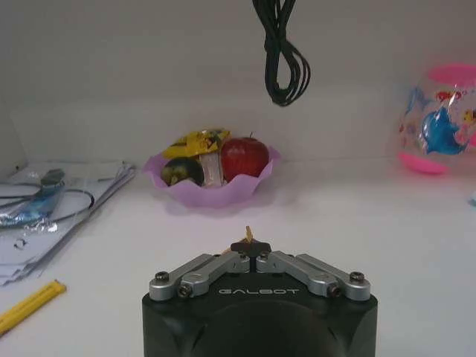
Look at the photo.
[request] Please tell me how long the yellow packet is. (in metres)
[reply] The real-world length of the yellow packet comes to approximately 0.104 m.
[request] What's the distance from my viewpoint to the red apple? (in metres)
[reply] The red apple sits 0.446 m from the camera.
